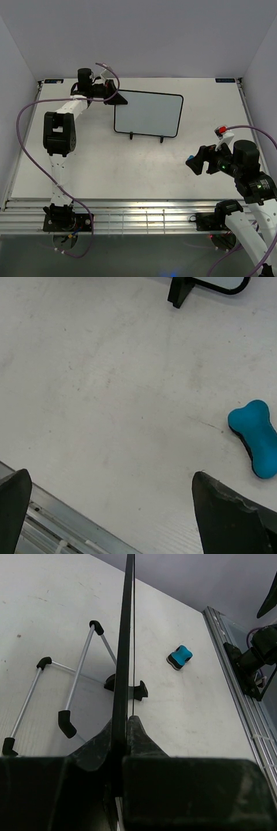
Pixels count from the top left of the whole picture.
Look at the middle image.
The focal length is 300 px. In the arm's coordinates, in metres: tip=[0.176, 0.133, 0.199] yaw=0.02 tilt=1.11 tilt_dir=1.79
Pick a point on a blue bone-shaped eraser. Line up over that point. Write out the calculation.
Blue bone-shaped eraser: pixel (262, 440)
Going straight down, the gripper lands at: (184, 488)
Offset right in the picture ≈ 0.079 m
Offset up in the picture ≈ 0.042 m
Picture right, in the arm's axes = (cos(yaw), sin(yaw)) = (cos(0.02), sin(0.02)) = (1.000, 0.020)
Picture up, in the arm's axes = (-sin(yaw), cos(yaw)) = (-0.020, 1.000)
Move = offset right · picture right + offset up · picture up = 0.079 · (1.000, 0.020) + 0.042 · (-0.020, 1.000) = (0.078, 0.044) m
Goal = tip + move = (0.176, 0.133) + (0.078, 0.044) = (0.254, 0.177) m
Distance to move = √(0.078² + 0.044²) = 0.090 m
Already lined up (within 0.02 m)? 0.090 ≥ 0.02, so no
